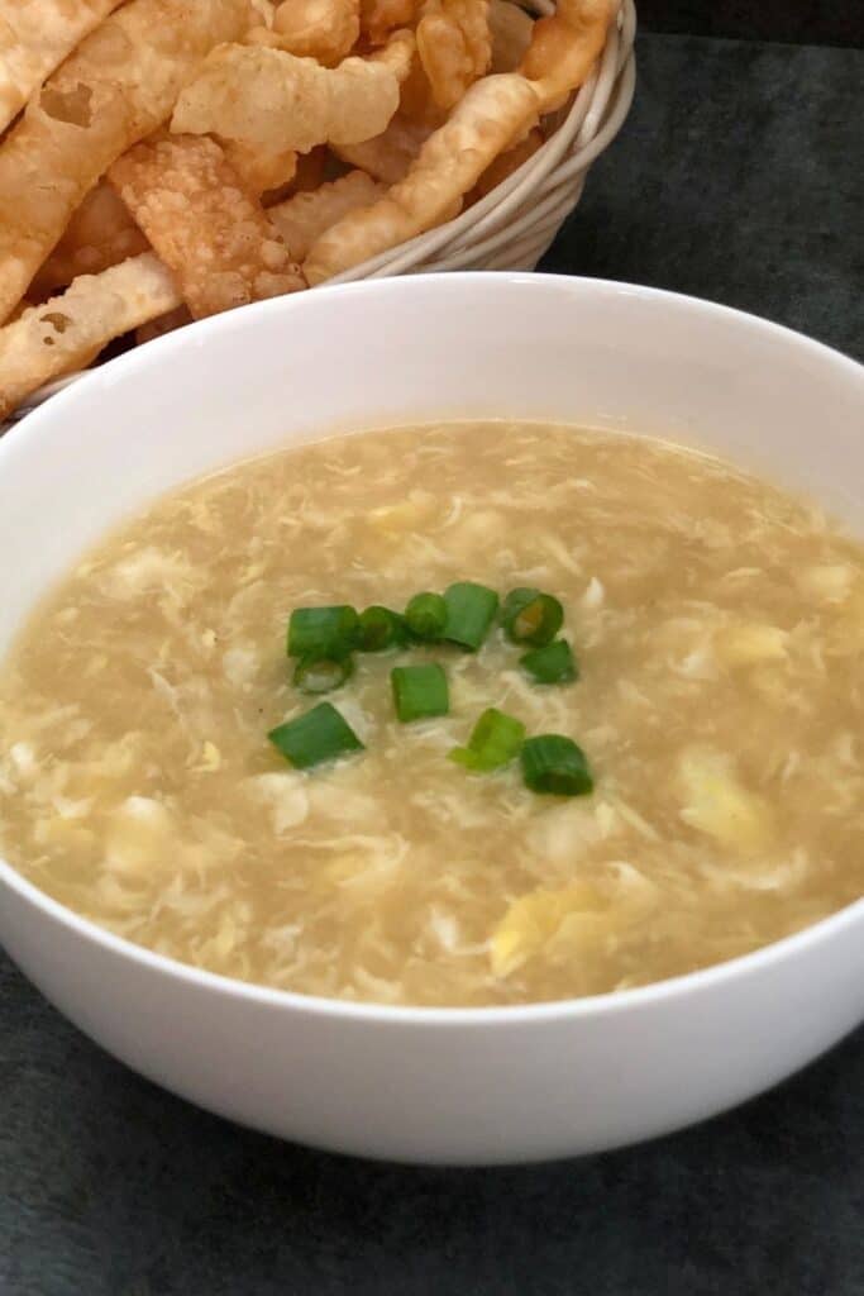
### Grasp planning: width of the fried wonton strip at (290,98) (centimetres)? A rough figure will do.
That'd be about 2 centimetres.

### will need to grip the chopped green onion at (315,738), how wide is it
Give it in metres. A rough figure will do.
Best guess: 0.01 metres.

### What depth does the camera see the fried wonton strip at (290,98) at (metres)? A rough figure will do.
Somewhere near 0.52 metres.

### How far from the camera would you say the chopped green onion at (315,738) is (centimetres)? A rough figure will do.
42 centimetres or so.

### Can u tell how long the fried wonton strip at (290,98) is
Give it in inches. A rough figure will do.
It comes to about 2 inches.

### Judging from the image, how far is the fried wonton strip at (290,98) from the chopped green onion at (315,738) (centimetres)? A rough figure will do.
About 16 centimetres.

